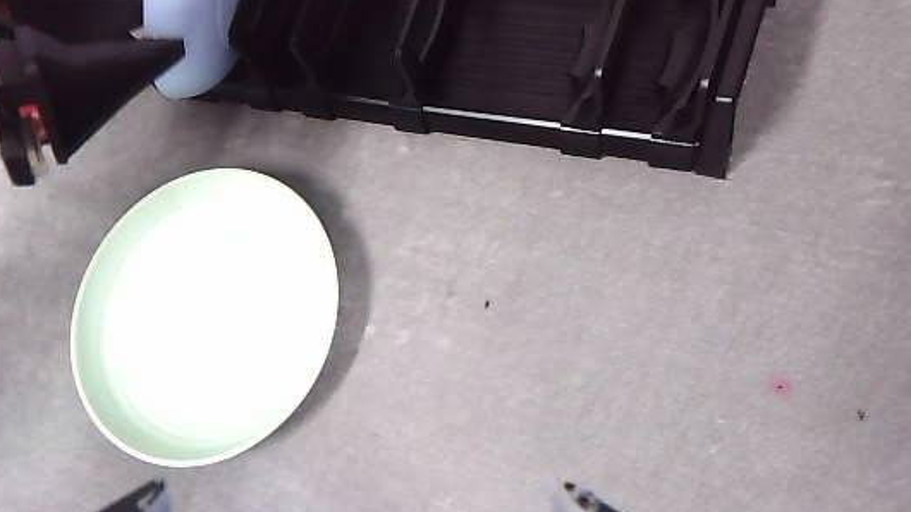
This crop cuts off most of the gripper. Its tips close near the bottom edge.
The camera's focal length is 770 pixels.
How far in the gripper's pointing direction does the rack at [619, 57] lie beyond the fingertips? 36.4 cm.
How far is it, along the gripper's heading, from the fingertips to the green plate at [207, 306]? 39.1 cm.
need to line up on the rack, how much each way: 14.2 cm right, then 6.8 cm up.
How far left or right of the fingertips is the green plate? 11.4 cm left.
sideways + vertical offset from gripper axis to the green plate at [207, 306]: 11.4 cm left, then 9.1 cm down.
